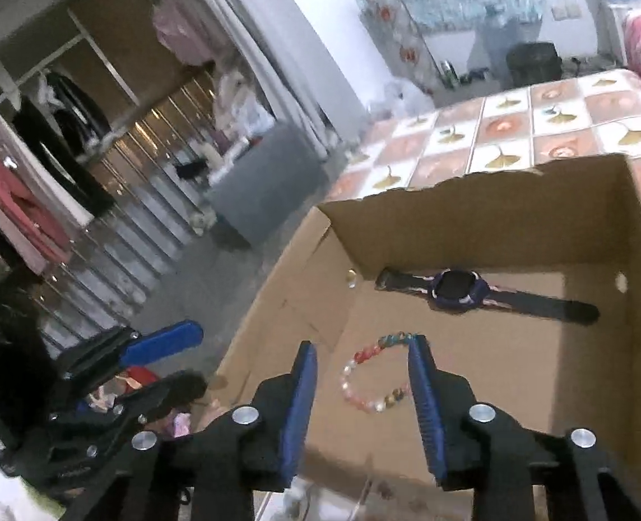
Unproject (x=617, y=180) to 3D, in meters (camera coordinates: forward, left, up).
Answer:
(0.185, -0.224, 0.064)

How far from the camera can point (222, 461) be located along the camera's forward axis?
6.4 cm

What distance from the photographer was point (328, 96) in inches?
71.15

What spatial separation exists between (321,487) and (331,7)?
2.110 metres

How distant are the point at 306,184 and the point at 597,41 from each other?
1.903 meters

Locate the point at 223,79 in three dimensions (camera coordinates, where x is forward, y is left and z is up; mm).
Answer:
(1940, 648, 1153)

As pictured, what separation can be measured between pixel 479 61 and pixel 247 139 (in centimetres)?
144.4

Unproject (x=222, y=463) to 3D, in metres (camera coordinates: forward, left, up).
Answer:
(0.063, 0.022, -0.043)

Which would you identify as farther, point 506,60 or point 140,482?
point 506,60

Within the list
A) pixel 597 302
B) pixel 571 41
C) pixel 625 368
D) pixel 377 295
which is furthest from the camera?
pixel 571 41

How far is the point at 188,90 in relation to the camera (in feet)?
7.980

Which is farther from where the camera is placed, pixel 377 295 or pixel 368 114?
pixel 368 114

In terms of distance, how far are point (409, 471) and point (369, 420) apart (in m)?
0.064

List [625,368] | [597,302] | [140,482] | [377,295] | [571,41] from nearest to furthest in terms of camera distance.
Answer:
[140,482] → [625,368] → [597,302] → [377,295] → [571,41]

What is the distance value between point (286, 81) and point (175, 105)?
3.902 ft

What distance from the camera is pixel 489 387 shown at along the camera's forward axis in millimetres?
234

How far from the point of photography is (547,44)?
1183mm

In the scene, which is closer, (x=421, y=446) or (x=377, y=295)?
(x=421, y=446)

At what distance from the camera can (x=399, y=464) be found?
23.7 cm

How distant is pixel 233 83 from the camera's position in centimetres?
188.5

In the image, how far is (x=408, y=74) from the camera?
6.054ft

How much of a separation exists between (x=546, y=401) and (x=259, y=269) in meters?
1.478

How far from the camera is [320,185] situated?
1802mm
